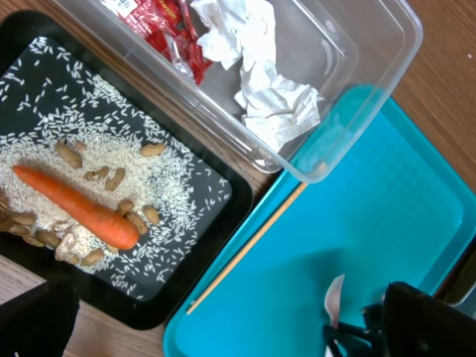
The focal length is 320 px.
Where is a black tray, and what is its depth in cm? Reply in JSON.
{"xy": [26, 25], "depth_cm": 28.1}
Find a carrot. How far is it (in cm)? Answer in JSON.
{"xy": [107, 224], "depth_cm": 30.7}
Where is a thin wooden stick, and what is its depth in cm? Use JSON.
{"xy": [257, 236], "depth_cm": 38.1}
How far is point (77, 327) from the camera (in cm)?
34.2
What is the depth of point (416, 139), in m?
0.422
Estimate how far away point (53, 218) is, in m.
0.311
